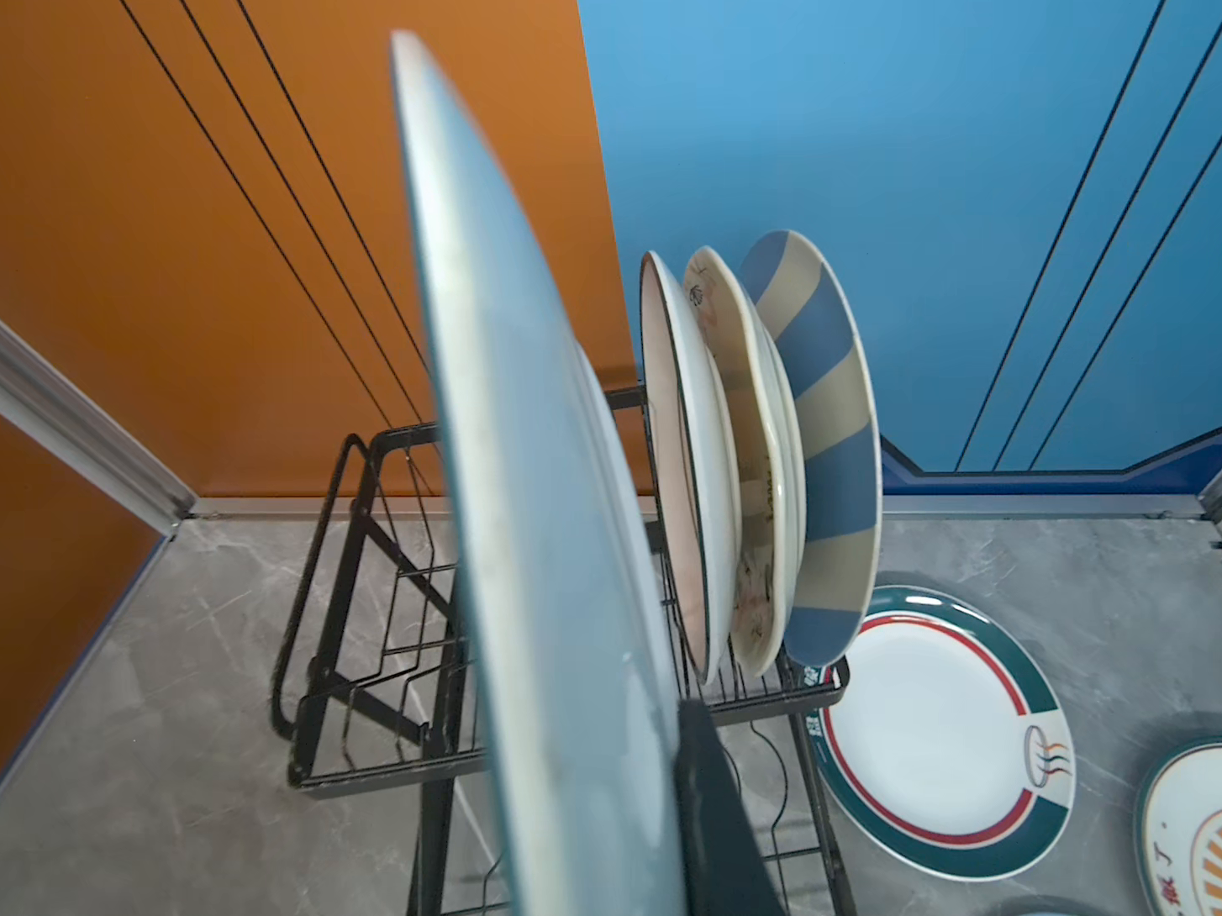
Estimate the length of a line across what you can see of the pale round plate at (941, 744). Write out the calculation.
Actual span ≈ 19.2 cm
Edge pixels: (893, 854), (1008, 634)
Apparent span = √((1008 - 893)² + (854 - 634)²) = 248 px
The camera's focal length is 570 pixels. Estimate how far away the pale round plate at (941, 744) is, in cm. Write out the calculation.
Depth = focal length · actual span / apparent span = 570 · 19.2 / 248 = 44.1 cm
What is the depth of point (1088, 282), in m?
0.43
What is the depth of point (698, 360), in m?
0.21
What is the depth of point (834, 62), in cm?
33.9
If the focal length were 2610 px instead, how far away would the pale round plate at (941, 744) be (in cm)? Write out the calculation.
Depth = focal length · actual span / apparent span = 2610 · 19.2 / 248 = 202.1 cm
